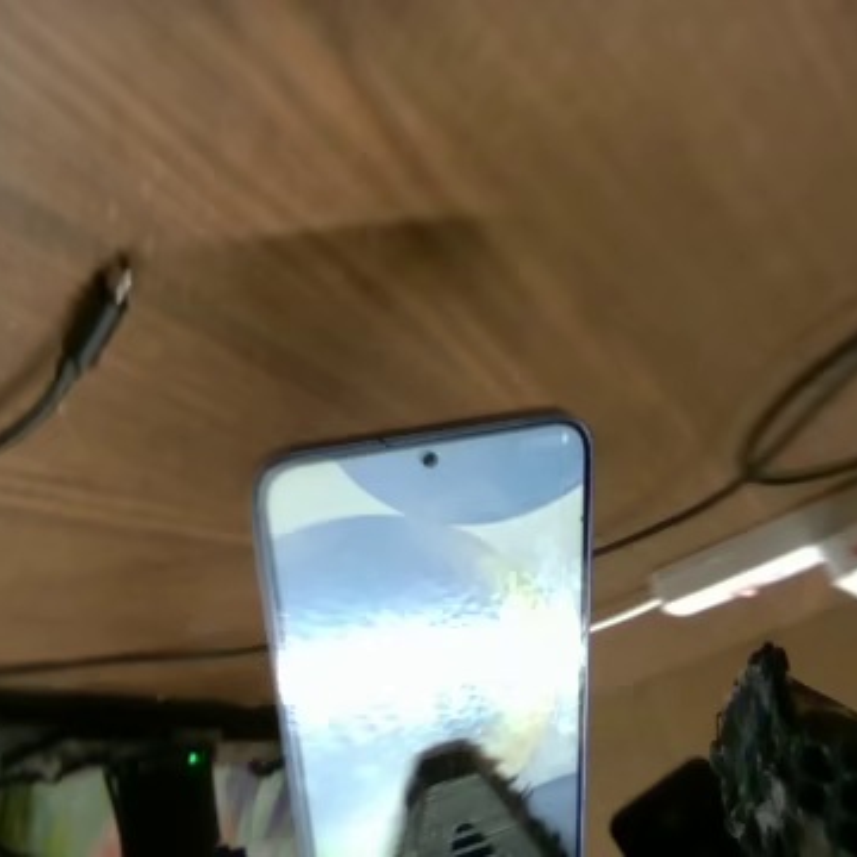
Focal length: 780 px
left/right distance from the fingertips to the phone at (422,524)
right 0.012 m

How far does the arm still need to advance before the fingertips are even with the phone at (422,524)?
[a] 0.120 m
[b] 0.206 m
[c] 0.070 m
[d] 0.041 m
c

